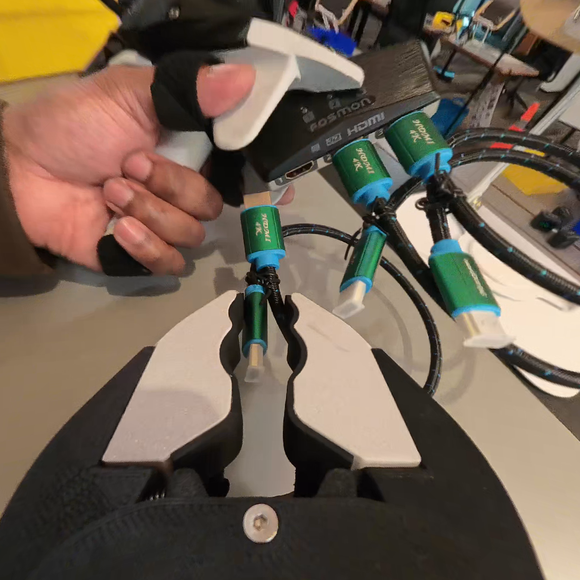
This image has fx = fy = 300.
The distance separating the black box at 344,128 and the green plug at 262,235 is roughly 63 millimeters.
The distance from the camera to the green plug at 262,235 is 146 millimeters.
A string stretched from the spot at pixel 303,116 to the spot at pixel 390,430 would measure 148 millimeters.
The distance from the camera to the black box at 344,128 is 152 millimeters.
